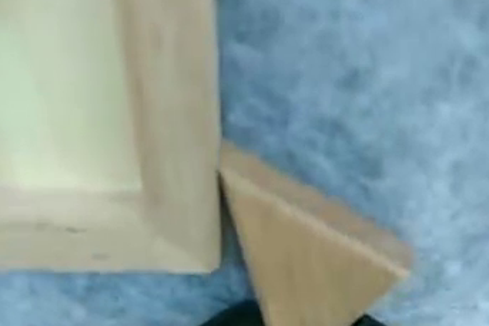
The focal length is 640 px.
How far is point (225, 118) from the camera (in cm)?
8.7
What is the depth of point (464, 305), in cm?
11.6
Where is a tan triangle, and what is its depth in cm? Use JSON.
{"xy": [314, 259], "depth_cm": 9.4}
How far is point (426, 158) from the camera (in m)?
0.09
